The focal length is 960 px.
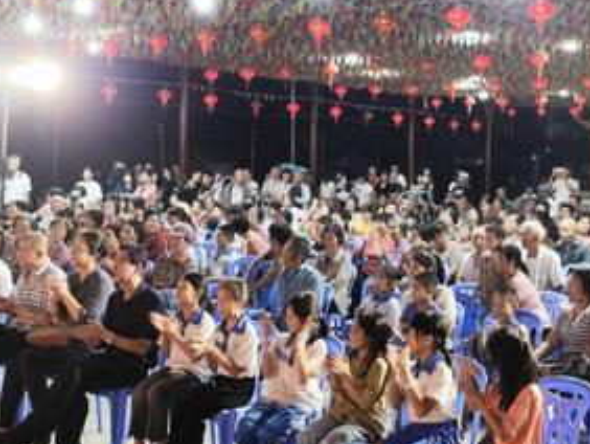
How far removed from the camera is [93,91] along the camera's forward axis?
789 inches

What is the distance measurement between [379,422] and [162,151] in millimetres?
17817

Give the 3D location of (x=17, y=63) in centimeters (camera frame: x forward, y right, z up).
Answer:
(1820, -525, 301)

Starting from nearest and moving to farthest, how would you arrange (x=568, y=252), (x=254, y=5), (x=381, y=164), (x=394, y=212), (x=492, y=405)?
1. (x=492, y=405)
2. (x=568, y=252)
3. (x=394, y=212)
4. (x=254, y=5)
5. (x=381, y=164)

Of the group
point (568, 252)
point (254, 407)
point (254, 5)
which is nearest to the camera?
point (254, 407)

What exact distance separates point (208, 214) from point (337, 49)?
743cm

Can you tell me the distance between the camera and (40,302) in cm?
536

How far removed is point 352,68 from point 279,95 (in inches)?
148

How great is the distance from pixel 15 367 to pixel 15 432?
15.8 inches

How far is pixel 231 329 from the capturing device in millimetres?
4540

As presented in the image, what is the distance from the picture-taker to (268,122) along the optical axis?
915 inches

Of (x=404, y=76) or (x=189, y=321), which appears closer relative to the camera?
(x=189, y=321)

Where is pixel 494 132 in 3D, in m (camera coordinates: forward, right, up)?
(28.99, 6.13, 2.73)

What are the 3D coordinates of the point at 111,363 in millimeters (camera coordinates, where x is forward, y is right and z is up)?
(4849, -901, -691)

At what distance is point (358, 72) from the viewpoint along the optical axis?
20507mm

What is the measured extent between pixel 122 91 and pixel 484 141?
41.5 feet

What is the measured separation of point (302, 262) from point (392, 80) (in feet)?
54.5

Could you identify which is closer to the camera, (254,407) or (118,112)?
(254,407)

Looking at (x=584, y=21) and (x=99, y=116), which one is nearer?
(x=584, y=21)

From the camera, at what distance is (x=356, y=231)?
9619 mm

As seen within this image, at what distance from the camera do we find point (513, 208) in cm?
1445

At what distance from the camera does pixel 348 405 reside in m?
3.93

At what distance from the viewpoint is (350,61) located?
744 inches
